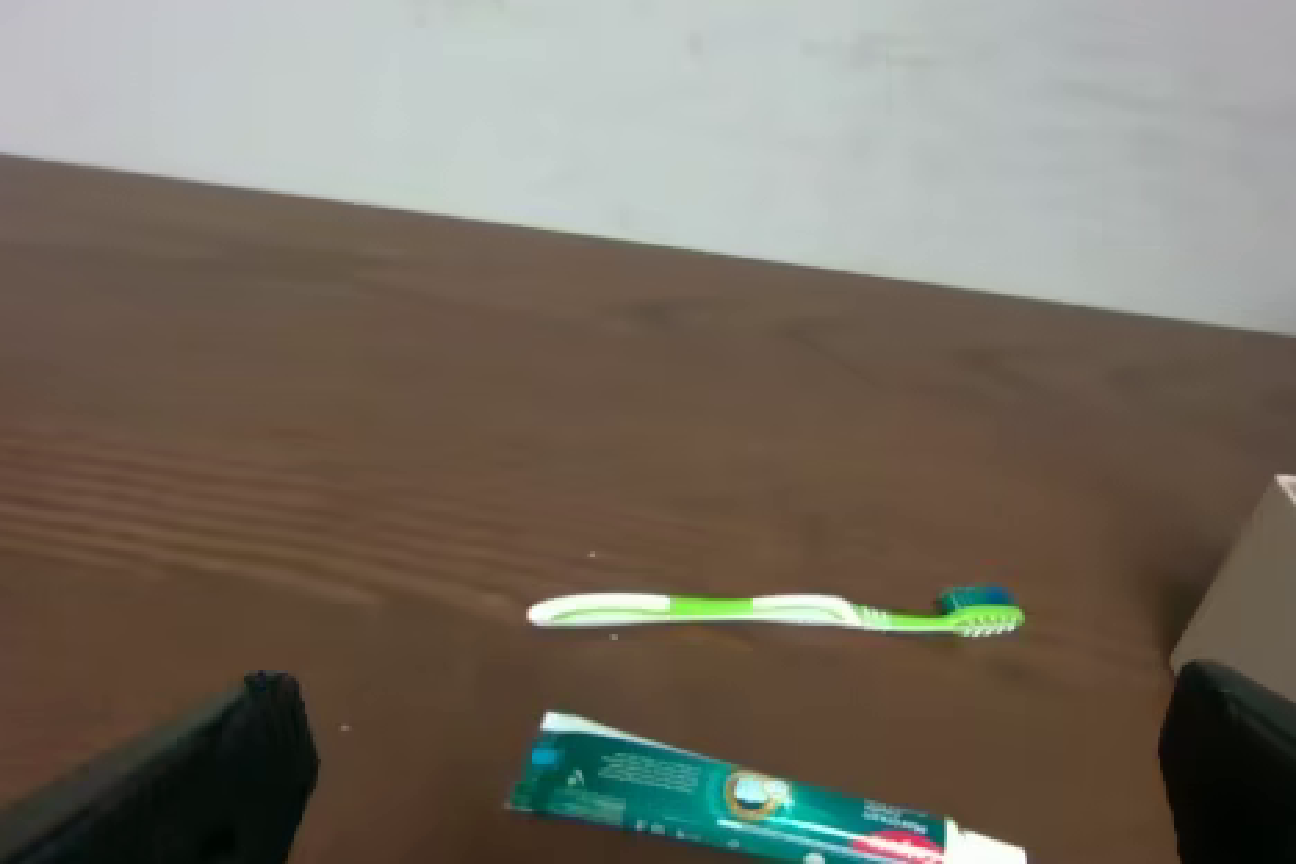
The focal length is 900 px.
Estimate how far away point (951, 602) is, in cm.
35.2
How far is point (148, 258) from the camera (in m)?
0.504
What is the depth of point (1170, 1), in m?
0.516
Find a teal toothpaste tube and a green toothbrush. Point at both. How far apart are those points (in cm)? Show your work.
Teal toothpaste tube: pixel (613, 779), depth ≈ 26.0 cm
Green toothbrush: pixel (981, 613), depth ≈ 34.9 cm
Gap across the image ≈ 13.5 cm
Depth gap = 34.9 - 26.0 = 8.9 cm
Distance = sqrt(gap across the image^2 + depth gap^2) = sqrt(13.5^2 + 8.9^2) = 16.2 cm
